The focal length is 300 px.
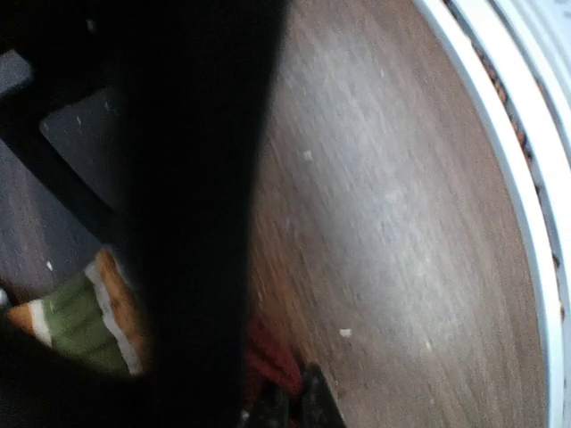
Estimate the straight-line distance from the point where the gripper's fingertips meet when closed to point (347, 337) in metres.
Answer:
0.024

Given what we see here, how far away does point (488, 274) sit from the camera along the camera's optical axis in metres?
0.102

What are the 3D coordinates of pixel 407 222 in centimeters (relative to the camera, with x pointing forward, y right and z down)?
(10.3, 4.1, 0.0)

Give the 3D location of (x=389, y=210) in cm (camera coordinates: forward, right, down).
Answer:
(10.3, 3.4, -0.4)

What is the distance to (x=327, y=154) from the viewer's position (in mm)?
104

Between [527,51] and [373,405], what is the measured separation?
18.1cm

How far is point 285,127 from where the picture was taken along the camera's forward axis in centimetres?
10.5

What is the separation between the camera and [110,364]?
102 mm

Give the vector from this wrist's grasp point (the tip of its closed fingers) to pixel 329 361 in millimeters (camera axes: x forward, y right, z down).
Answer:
(10, 12, -1)

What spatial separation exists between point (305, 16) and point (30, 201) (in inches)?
6.01

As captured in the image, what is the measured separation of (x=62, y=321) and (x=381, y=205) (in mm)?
145

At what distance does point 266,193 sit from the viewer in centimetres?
10.5

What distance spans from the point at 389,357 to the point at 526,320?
0.068m

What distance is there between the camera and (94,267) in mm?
104

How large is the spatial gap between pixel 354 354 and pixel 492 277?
6.3 cm

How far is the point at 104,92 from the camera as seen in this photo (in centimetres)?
10.5

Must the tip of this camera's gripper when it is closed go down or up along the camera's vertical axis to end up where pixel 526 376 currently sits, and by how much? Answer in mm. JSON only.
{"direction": "down", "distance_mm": 21}

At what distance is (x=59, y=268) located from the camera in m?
0.106

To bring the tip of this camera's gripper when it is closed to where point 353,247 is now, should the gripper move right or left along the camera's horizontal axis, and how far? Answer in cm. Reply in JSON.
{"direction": "right", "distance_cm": 2.0}

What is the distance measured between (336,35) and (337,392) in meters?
0.142

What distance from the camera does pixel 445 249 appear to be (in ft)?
0.337

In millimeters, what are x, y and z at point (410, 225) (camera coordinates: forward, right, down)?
(103, 43, 1)
